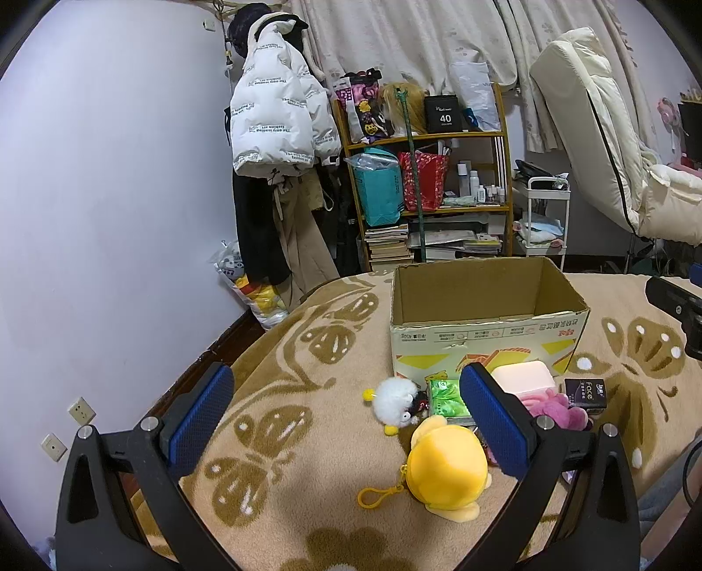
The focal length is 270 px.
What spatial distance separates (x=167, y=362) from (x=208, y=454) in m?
0.851

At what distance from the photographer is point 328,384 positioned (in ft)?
1.223

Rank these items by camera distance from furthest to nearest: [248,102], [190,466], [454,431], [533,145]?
[533,145] > [248,102] > [454,431] > [190,466]

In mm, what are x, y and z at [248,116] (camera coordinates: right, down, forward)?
(-318, -550, 708)

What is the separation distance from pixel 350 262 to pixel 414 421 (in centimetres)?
106.8

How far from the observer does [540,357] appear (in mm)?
260

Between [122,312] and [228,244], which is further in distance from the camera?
[228,244]

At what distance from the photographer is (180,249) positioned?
0.979m

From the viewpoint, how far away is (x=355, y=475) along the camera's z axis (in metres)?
0.239

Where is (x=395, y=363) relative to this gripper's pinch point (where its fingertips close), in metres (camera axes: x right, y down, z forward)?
(0.056, 0.054, 0.170)

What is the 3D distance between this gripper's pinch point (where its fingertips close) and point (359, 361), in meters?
0.282

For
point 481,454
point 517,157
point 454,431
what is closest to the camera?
point 481,454

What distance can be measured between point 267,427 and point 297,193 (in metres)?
0.969

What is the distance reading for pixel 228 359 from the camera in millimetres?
1191

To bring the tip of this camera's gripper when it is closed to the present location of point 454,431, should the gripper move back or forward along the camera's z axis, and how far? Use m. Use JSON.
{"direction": "forward", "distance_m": 0.087}

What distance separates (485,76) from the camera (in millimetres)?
764

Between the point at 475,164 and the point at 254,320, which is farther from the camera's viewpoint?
the point at 254,320

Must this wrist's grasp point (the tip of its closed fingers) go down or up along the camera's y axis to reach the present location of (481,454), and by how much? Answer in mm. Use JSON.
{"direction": "down", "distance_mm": 113}

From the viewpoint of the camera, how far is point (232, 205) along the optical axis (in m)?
1.205

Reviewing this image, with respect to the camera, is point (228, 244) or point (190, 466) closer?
point (190, 466)

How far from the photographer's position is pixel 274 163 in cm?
76.1

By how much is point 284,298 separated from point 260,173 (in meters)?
0.589

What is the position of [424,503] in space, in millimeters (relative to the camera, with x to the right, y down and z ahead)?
(70, 197, 181)

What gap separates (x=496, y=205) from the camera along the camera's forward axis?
1005 mm

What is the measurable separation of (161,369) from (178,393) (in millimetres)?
129

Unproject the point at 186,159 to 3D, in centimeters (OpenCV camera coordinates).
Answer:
(-71.7, -56.6, 95.4)

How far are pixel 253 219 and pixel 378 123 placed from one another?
2.180 feet
